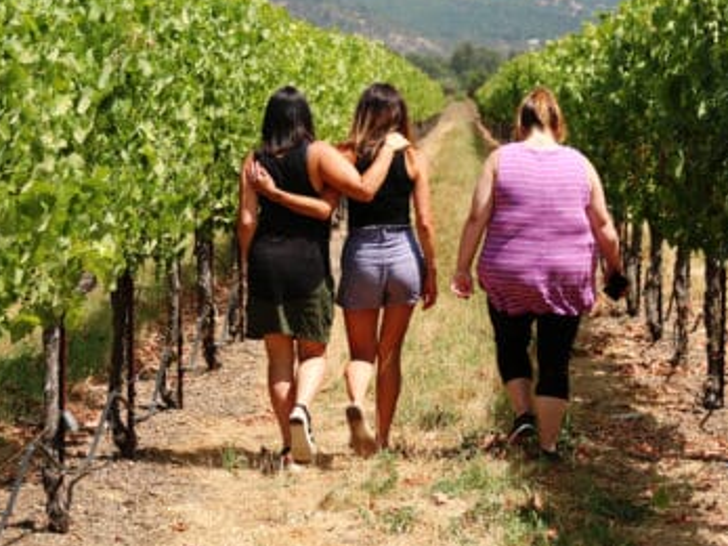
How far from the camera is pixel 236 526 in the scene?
23.9ft

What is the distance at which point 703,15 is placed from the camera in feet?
32.2

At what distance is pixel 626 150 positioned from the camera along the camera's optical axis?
13.6 metres

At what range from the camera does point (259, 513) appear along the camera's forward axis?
292 inches

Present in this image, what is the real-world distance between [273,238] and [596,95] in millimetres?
8806

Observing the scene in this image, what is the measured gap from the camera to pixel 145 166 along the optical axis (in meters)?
8.75

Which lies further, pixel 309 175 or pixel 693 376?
pixel 693 376

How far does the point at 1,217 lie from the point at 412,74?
49646 mm

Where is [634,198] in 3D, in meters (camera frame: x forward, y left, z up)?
(12.39, -2.63, 0.73)

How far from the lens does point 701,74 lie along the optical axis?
942cm

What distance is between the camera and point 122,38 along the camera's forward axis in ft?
27.3

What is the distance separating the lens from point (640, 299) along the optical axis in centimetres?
1658

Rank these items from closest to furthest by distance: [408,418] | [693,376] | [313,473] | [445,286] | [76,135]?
1. [76,135]
2. [313,473]
3. [408,418]
4. [693,376]
5. [445,286]

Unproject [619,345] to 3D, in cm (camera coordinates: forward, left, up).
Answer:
(1351, -270, -76)

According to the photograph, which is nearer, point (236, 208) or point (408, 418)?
point (408, 418)

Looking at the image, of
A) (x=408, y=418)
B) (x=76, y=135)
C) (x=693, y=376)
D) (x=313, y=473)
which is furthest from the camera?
(x=693, y=376)

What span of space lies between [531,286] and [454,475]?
1290 mm

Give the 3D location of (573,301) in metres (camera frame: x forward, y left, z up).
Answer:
(7.52, -1.24, -0.17)

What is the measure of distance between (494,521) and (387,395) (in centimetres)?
144

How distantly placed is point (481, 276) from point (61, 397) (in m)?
2.55

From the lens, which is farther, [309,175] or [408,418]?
[408,418]

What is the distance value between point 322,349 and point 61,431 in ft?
5.23

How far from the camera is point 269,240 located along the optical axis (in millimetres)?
7617
